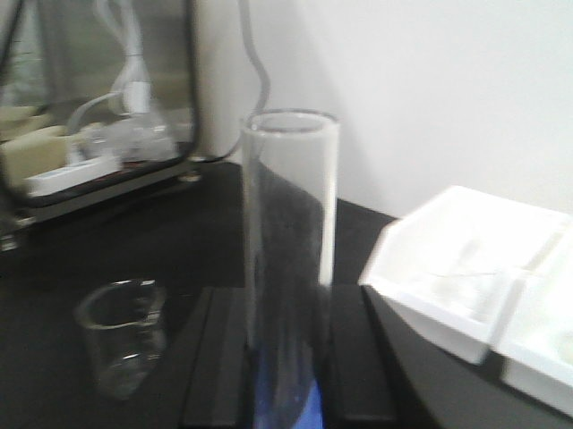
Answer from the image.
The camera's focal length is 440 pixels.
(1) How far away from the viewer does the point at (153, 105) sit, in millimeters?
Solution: ~870 mm
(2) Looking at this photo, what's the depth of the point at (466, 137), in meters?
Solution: ~0.692 m
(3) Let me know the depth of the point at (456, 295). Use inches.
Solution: ~22.7 in
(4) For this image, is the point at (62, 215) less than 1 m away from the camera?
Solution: yes
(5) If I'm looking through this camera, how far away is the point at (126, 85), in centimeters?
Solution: ~82.7 cm
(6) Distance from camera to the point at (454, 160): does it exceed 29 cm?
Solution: yes
